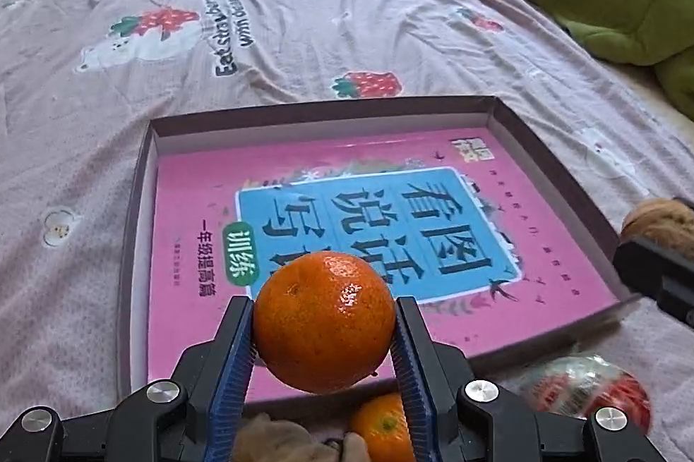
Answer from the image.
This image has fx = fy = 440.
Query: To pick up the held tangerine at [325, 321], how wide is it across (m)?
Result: Somewhere near 0.039 m.
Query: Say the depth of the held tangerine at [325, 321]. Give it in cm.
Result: About 10.3 cm.
